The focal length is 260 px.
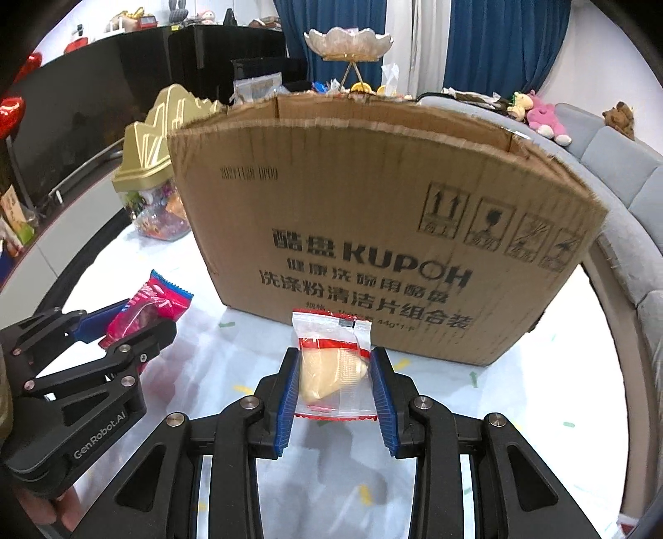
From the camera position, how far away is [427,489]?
0.143ft

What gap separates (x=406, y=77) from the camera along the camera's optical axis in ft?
5.571

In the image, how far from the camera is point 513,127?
1210 mm

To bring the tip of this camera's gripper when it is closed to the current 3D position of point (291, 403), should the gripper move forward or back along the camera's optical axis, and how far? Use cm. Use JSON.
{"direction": "back", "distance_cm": 3.8}

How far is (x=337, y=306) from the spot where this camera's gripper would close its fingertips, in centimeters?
5.1

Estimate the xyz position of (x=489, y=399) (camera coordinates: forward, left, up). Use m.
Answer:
(0.161, -0.122, -0.090)

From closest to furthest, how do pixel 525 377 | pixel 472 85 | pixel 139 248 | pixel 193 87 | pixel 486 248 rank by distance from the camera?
pixel 486 248 → pixel 525 377 → pixel 139 248 → pixel 193 87 → pixel 472 85

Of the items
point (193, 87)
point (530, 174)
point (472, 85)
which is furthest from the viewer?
point (472, 85)

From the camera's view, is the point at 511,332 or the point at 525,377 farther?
the point at 525,377

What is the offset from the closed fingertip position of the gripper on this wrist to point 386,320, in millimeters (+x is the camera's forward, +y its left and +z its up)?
(41, -33, 13)

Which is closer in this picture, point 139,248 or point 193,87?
point 139,248

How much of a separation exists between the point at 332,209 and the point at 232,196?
59 millimetres

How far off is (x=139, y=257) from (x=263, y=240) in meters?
0.253

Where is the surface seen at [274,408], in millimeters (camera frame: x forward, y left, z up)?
(75, 20, -40)

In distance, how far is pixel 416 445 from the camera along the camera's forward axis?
0.210 feet

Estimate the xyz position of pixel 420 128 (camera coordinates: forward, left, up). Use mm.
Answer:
(192, -77, 143)

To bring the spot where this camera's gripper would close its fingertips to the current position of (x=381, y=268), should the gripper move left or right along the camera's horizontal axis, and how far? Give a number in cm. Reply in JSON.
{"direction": "right", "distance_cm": 2.4}

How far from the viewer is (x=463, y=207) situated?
9.8 cm

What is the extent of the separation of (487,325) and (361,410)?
9.9cm

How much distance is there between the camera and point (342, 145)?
9.4 cm

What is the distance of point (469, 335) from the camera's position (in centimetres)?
15.6

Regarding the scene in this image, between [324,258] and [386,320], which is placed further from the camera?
[386,320]

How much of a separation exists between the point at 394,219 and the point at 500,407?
16.9 cm

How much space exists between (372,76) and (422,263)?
2.546 meters

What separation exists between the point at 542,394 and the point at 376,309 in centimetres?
17.7

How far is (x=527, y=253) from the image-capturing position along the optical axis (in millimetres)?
101

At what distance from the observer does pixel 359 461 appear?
0.456 feet
